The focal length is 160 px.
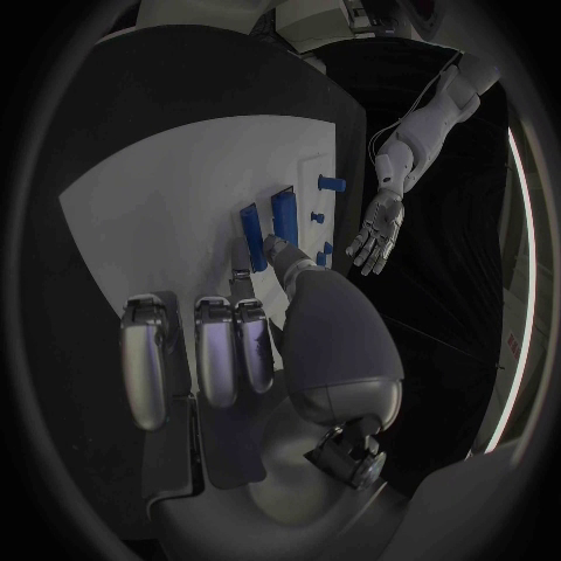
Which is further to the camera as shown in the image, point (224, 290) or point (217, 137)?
point (224, 290)

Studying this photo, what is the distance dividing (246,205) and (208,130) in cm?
6.8

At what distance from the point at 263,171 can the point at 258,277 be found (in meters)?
0.100

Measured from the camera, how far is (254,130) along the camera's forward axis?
0.132m

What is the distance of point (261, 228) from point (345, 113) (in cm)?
37.7

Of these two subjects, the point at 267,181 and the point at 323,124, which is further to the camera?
the point at 323,124

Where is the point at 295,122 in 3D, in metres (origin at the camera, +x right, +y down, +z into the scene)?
(0.025, -0.170, 0.171)

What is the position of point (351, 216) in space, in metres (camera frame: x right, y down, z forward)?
(0.259, -0.176, 0.497)

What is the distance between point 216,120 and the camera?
10.3 cm

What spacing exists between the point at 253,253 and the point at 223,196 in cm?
5.1

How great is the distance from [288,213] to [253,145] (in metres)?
0.068

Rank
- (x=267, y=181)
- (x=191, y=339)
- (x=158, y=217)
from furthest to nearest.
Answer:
(x=267, y=181) → (x=191, y=339) → (x=158, y=217)

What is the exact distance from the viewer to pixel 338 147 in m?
0.293

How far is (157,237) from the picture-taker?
94 mm

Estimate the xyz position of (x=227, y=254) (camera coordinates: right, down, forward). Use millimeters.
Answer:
(-48, -20, 147)

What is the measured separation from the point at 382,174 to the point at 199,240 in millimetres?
414

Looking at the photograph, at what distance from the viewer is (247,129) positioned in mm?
126

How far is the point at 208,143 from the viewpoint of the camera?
0.104 m

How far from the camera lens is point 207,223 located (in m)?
0.124

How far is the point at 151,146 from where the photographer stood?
73 mm

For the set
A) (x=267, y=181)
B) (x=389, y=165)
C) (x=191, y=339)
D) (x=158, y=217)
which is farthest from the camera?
(x=389, y=165)

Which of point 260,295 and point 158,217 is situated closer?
point 158,217

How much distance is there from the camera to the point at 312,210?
248 millimetres
